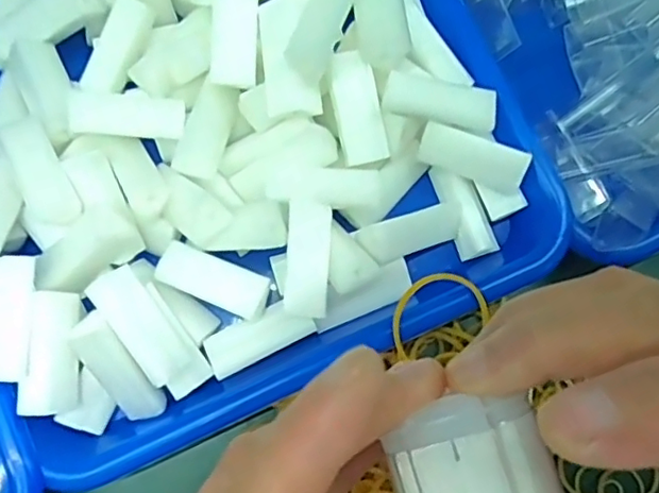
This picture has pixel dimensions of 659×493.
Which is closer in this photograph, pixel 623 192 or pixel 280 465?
pixel 280 465

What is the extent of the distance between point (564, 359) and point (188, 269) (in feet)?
0.546

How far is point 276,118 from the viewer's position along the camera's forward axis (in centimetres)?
26.1

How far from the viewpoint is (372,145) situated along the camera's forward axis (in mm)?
257

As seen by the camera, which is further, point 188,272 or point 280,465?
point 188,272

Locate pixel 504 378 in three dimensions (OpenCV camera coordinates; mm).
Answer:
(38, 29, 134)

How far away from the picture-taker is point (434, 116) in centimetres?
25.7

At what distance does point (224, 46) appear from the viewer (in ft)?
0.828

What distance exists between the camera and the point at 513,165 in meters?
0.258

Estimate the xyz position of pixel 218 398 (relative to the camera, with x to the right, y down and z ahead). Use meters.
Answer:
(-0.046, 0.063, 0.257)

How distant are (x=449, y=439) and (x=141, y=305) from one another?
0.142 meters

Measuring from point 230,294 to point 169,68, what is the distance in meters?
0.098

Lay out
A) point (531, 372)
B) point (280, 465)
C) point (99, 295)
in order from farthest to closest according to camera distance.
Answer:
point (99, 295)
point (531, 372)
point (280, 465)

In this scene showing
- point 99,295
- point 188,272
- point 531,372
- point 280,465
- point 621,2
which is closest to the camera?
point 280,465

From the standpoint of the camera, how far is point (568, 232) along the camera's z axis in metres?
0.264

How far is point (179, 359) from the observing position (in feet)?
0.788

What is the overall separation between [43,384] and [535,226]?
0.686 feet

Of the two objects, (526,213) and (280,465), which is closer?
(280,465)

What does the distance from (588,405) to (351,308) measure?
16.9cm

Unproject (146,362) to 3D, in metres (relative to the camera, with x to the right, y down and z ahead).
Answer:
(-0.069, 0.044, 0.233)

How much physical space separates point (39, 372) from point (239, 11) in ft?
0.526

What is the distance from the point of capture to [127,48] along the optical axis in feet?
0.899

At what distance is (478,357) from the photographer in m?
0.140
